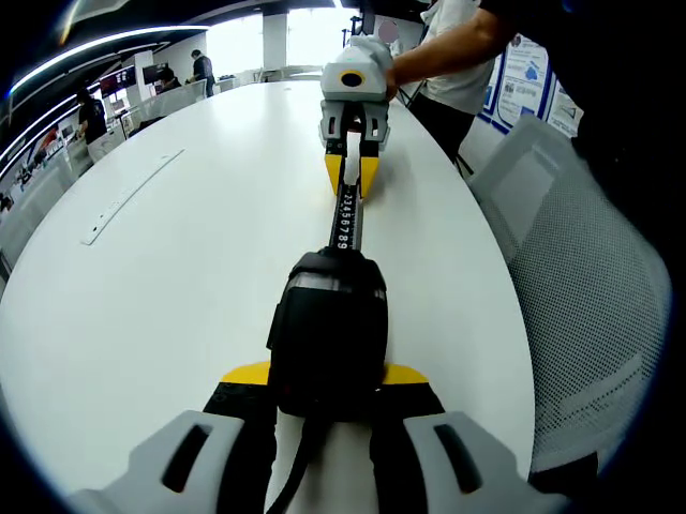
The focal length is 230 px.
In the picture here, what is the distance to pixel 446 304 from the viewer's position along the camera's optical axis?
17.8 cm

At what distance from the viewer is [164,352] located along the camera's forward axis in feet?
0.423

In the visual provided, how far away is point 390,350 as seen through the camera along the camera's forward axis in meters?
0.150

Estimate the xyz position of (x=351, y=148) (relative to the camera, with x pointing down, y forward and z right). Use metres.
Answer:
(-0.201, 0.370, 0.030)

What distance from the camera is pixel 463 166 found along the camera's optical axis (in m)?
2.234

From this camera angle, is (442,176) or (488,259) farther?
(442,176)

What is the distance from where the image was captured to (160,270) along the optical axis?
0.580ft

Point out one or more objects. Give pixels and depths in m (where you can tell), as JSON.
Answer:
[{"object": "grey mesh chair", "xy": [584, 277]}, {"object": "black tape measure case", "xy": [327, 333], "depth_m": 0.074}, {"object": "white power strip", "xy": [130, 196]}]

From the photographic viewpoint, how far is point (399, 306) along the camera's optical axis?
0.174 metres

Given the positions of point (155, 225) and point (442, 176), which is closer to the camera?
point (155, 225)

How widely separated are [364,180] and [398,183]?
0.086 m

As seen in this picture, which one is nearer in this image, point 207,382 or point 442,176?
point 207,382

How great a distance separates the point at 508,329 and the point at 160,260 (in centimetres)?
35.4

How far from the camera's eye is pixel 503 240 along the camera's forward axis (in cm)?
27.1

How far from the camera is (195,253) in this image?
0.194m

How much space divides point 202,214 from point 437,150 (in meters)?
0.476

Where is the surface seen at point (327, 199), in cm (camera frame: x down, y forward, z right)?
(-7.1, 25.9, -0.8)
